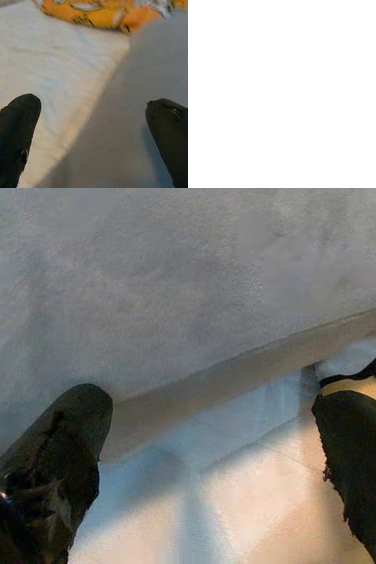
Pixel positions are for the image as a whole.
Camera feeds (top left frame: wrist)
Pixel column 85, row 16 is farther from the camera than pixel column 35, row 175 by 33.3 cm.
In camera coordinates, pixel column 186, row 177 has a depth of 7.3 cm.
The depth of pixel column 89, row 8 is 59.0 cm.
